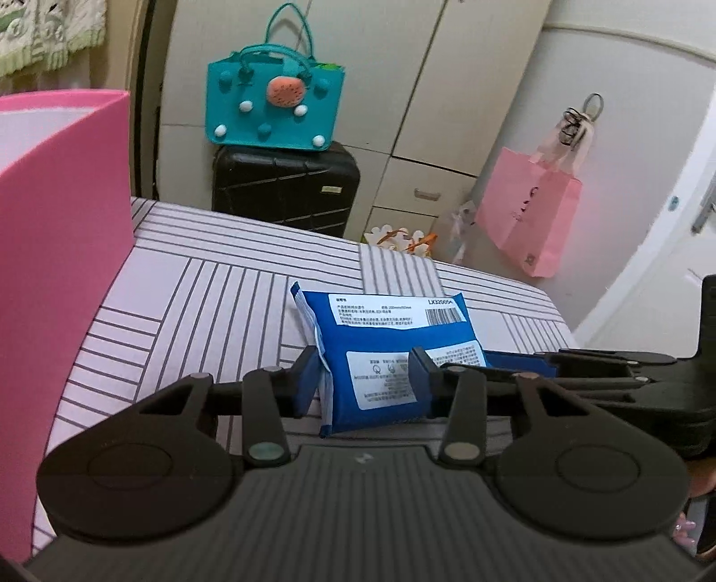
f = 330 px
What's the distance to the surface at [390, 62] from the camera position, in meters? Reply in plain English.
Looking through the camera, the surface at [390, 62] is about 0.779 m away.
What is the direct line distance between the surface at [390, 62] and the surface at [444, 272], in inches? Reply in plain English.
The vector from the surface at [390, 62] to the surface at [444, 272] has a length of 29.9 in.
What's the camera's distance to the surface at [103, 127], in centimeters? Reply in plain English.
In this image, the depth of the surface at [103, 127] is roughly 11.6 cm.
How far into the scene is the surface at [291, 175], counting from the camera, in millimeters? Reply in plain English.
The estimated depth of the surface at [291, 175] from the camera is 717 mm.
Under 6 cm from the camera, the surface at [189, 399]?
No.
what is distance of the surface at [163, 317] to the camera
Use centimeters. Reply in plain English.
In this image, the depth of the surface at [163, 317] is roughly 16.7 cm.
